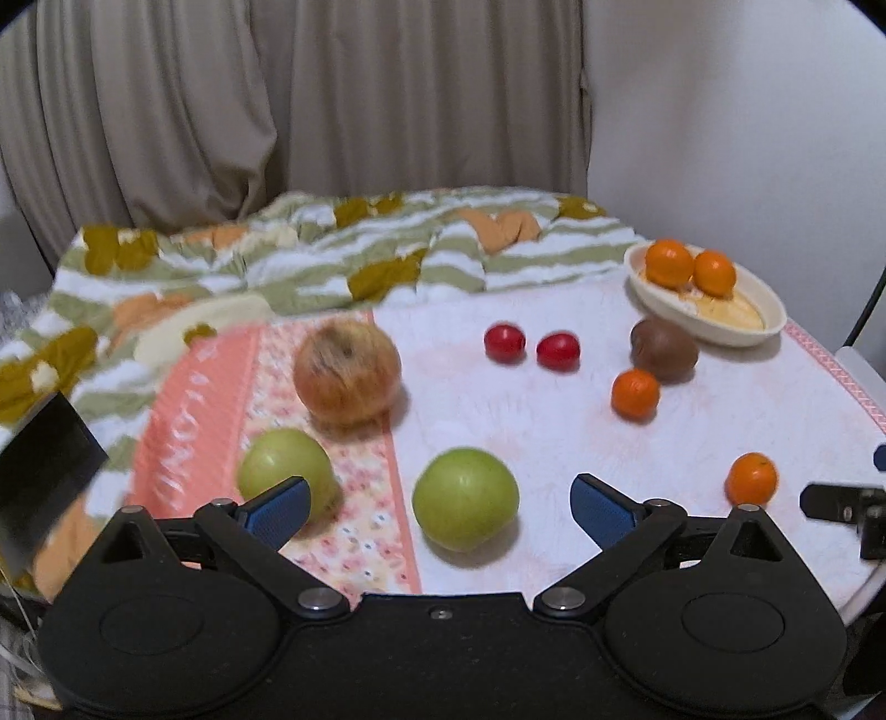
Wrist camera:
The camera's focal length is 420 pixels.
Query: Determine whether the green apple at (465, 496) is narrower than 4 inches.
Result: Yep
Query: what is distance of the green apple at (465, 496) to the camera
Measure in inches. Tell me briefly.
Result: Approximately 7.3 inches.
